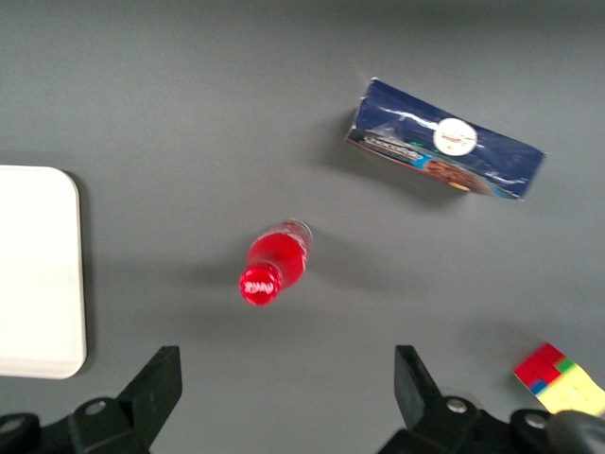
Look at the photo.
Question: Is the red cap on the gripper's right or left side?
Answer: left

Question: What is the depth value of the red cap in inches? Round it. Number only.
Answer: 10

